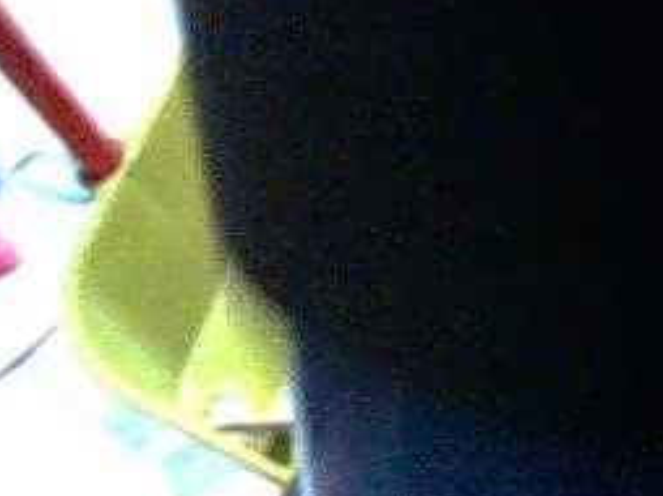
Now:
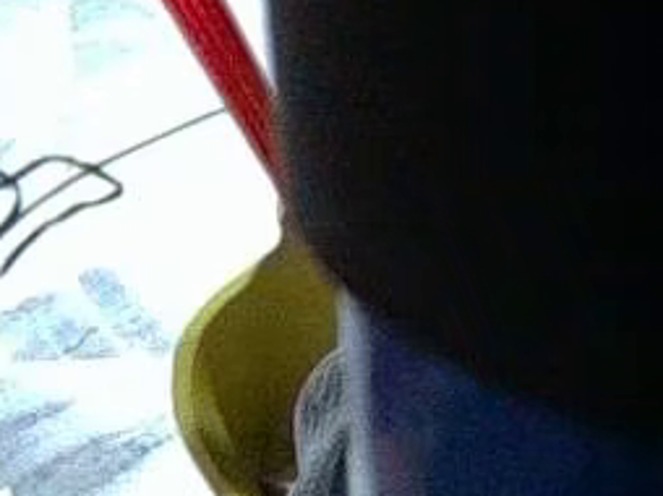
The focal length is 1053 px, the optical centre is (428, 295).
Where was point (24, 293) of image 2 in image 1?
hidden
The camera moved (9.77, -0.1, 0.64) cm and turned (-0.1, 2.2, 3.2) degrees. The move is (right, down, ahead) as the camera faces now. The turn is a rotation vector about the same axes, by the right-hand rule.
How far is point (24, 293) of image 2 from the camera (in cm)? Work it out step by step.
Same point in image 1: hidden, so can't triangulate
Depth ≈ 114.4 cm
